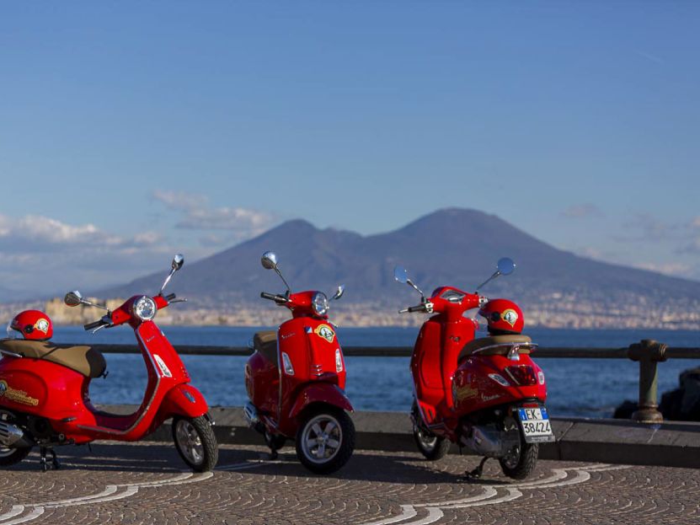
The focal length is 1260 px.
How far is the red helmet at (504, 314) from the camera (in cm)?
893.8
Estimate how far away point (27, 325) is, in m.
9.617
